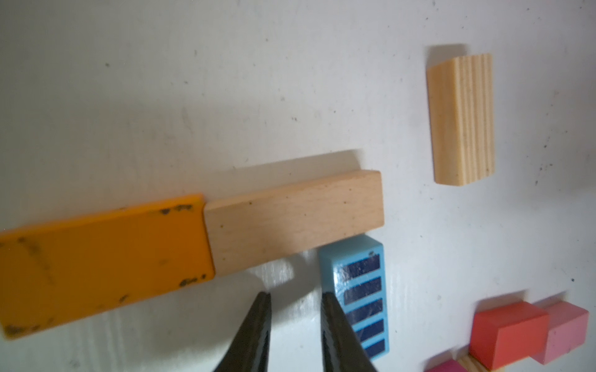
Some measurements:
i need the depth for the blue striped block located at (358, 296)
Approx. 94 millimetres

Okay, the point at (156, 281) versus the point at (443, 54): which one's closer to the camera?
The point at (156, 281)

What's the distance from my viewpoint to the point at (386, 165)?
Approx. 107 millimetres

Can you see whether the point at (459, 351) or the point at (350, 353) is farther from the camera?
The point at (459, 351)

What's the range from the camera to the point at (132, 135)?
Approx. 73 millimetres

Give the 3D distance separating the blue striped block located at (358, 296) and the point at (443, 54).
Approx. 125 millimetres

